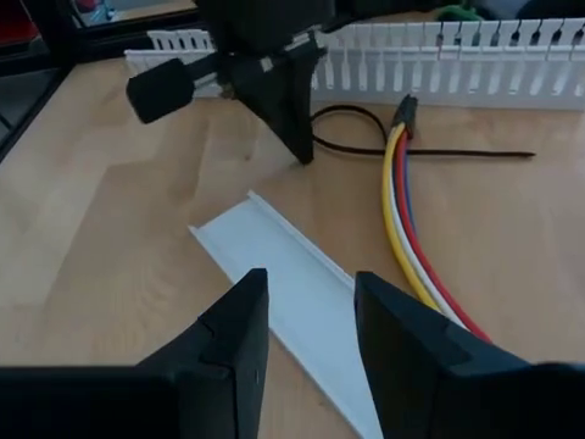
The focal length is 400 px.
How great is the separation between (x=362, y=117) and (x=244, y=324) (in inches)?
11.63

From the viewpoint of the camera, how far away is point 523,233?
0.24m

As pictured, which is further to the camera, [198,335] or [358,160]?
[358,160]

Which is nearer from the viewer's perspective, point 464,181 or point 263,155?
point 464,181

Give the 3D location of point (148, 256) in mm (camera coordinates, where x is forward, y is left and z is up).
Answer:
(260, 97, -25)

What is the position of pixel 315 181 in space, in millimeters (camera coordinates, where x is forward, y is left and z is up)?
(292, -16, 28)

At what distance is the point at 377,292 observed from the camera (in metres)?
0.09

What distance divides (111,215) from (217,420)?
27.2 centimetres

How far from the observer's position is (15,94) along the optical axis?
474 mm

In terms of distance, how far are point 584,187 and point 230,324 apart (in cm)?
27.1

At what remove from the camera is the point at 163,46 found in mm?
399

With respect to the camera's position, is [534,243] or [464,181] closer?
[534,243]

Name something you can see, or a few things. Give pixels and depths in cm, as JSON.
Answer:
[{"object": "slotted white channel", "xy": [461, 67], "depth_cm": 31.7}, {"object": "flat white cover strip", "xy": [290, 274], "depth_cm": 23.7}]

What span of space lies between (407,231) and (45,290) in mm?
233

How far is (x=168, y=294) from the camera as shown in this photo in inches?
9.34

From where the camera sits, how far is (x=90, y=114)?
1.321 ft

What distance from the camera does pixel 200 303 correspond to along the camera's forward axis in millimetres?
231

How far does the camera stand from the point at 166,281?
0.24m
